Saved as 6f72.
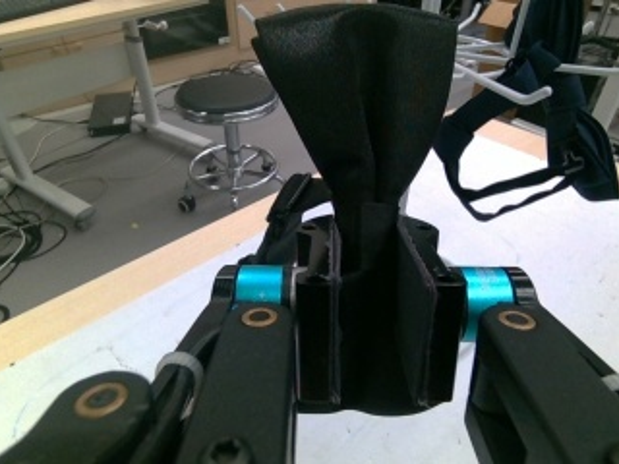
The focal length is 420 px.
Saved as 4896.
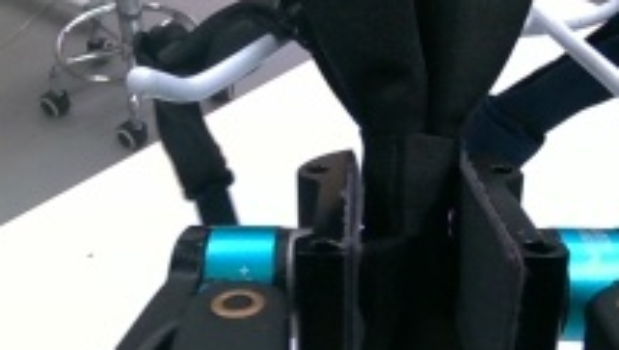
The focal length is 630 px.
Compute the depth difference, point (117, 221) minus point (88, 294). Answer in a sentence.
The depth of point (117, 221) exceeds that of point (88, 294) by 0.060 m.

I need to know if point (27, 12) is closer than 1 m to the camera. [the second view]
Nope.

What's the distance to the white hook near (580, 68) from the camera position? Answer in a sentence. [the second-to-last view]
The camera is separated from the white hook near (580, 68) by 0.202 m.

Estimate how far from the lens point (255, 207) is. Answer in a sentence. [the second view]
Judging by eye, point (255, 207) is 0.362 m from the camera.

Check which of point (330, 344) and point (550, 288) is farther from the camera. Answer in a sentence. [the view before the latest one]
Between point (330, 344) and point (550, 288), the greater distance from the camera belongs to point (550, 288).

